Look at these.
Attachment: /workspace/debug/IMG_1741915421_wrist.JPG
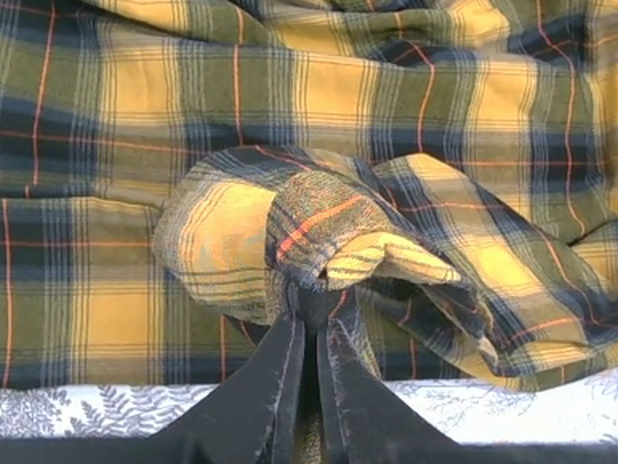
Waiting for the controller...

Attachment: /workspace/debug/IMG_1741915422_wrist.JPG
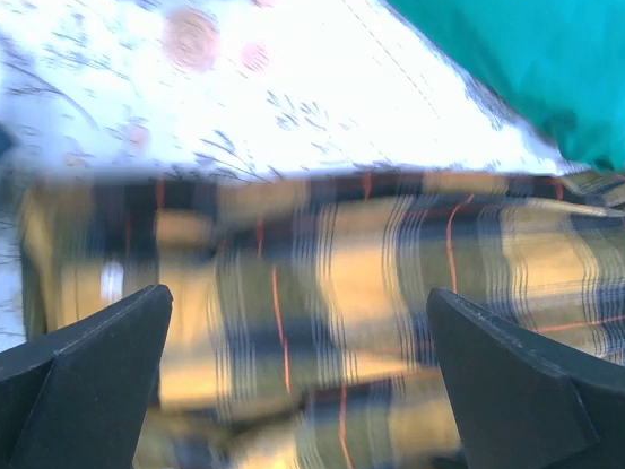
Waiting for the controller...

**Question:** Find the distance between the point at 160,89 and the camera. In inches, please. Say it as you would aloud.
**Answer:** Eleven inches.

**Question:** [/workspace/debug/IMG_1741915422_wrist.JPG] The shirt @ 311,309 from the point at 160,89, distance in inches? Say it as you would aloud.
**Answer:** Seven inches.

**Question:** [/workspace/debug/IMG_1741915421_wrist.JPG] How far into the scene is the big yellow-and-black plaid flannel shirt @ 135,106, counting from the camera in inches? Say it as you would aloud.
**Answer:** Seventeen inches.

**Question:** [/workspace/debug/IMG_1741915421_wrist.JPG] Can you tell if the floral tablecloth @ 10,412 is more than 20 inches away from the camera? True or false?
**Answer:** False.

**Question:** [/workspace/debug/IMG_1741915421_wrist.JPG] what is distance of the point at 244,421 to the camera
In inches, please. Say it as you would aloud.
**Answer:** Three inches.

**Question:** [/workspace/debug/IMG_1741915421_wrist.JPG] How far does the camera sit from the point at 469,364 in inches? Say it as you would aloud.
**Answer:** Seventeen inches.

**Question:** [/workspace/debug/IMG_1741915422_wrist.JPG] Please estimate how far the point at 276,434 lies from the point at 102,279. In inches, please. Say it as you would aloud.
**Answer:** Six inches.

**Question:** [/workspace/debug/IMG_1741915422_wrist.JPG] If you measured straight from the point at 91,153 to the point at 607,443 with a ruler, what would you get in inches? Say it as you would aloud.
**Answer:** Eleven inches.

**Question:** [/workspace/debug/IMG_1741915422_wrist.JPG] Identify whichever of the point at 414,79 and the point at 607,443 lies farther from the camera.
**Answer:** The point at 414,79.

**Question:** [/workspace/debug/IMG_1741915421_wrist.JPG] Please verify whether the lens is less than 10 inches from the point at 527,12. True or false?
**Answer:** False.

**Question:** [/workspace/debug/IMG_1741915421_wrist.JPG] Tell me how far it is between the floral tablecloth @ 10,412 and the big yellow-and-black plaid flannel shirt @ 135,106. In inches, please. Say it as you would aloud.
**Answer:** Eight inches.

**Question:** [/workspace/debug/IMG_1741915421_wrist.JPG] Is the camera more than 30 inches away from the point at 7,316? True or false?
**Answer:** False.

